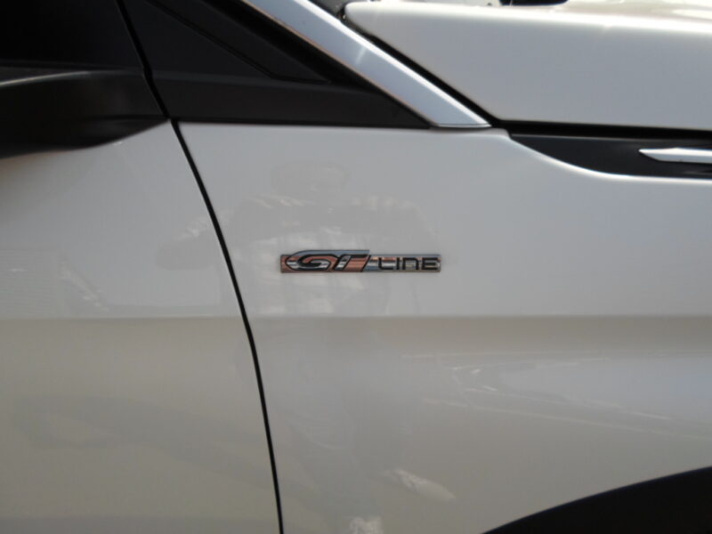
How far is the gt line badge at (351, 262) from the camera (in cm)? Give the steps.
Edges: (280, 261), (441, 261)
Real size ≈ 14.8 cm
Size in the image = 441 - 280 = 161 px
Focal length ≈ 510 px
Distance = focal length · real size / size in the image = 510 · 14.8 / 161 = 46.9 cm
